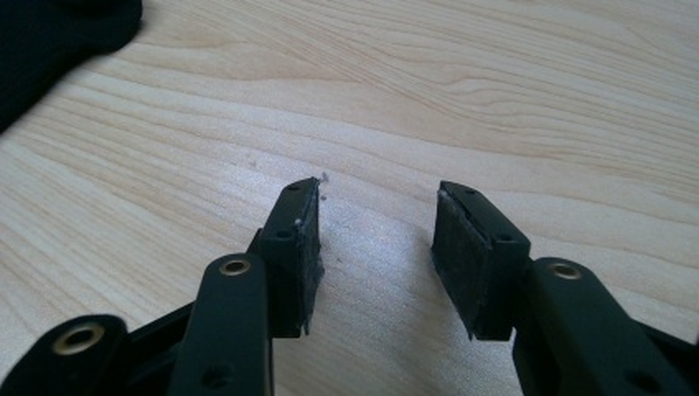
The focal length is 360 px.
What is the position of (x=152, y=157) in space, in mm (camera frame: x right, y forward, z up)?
(-68, 125, 15)

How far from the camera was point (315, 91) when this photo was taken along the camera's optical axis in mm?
142

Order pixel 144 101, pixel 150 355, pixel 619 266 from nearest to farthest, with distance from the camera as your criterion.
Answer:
pixel 150 355 < pixel 619 266 < pixel 144 101

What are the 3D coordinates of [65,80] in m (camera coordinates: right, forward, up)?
(-0.114, 0.143, 0.048)

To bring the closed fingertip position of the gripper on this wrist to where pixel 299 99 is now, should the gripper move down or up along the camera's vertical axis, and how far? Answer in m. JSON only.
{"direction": "up", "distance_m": 0.047}

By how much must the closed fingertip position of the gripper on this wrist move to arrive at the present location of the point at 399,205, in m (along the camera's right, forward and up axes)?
(0.008, 0.004, 0.006)

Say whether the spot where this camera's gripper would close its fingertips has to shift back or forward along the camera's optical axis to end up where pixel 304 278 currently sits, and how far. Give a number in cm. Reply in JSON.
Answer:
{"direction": "back", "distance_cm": 3.8}

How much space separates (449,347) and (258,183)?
0.076 meters

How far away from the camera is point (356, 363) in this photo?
0.092m

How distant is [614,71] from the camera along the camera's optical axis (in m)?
0.152

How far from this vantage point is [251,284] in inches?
2.55

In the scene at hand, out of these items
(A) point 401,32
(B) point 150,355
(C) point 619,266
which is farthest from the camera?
(A) point 401,32

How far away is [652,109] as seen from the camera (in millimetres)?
141

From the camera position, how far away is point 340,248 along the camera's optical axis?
108mm

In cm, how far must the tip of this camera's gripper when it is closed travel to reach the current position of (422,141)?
3.9

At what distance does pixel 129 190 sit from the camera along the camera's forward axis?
0.118 m

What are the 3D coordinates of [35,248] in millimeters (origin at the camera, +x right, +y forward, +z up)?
(-94, 107, -15)

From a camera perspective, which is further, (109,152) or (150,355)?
(109,152)

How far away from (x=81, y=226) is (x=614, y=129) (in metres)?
0.189

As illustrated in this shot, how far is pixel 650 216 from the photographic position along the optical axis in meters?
0.116

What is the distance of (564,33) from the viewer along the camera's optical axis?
0.165 metres

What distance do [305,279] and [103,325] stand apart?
0.118 ft

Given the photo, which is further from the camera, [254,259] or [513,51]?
[513,51]

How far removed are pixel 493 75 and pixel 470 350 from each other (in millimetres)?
111

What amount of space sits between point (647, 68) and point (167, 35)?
21.1 centimetres

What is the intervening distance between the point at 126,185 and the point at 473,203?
0.109 m

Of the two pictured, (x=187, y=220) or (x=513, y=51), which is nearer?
(x=187, y=220)
